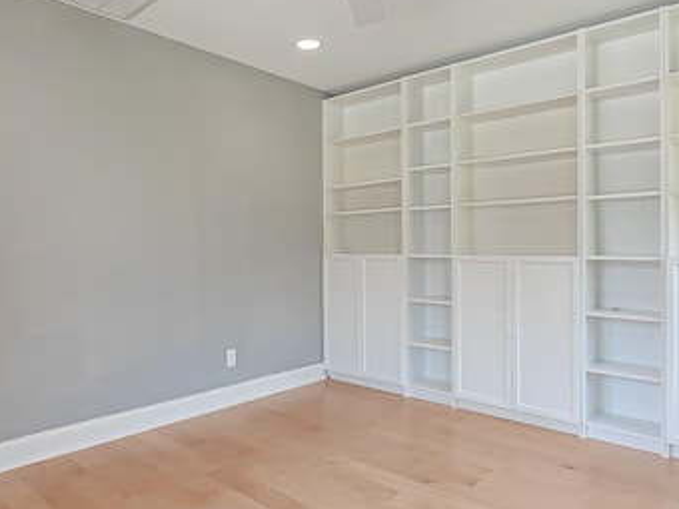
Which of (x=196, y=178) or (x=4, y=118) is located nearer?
(x=4, y=118)

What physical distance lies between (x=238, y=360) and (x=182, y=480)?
130 centimetres

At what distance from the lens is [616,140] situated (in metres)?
3.33

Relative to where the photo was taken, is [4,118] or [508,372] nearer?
[4,118]

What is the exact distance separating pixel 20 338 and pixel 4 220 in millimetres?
634

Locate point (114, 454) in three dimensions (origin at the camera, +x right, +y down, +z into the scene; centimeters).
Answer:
(-127, 111, 295)

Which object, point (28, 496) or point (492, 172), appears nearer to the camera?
point (28, 496)

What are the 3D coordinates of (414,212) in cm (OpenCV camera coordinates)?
(59, -36, 427)

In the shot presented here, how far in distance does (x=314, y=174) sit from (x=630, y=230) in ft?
7.85

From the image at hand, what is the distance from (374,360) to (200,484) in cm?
195

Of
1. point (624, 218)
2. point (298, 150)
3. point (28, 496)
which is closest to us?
point (28, 496)

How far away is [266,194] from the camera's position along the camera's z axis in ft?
13.5

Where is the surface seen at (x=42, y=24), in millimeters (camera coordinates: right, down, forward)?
(-1660, -1285, 2682)

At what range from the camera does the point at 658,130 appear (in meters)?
3.21

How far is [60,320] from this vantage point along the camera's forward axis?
2873 mm

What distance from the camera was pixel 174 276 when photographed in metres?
3.47

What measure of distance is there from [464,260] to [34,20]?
121 inches

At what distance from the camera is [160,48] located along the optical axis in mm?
3272

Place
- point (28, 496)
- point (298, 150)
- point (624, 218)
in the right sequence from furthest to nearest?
point (298, 150) > point (624, 218) > point (28, 496)

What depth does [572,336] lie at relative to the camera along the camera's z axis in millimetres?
3358

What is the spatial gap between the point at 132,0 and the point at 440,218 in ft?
8.87

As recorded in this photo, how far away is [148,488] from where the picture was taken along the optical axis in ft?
8.47

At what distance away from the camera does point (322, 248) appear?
15.2 ft
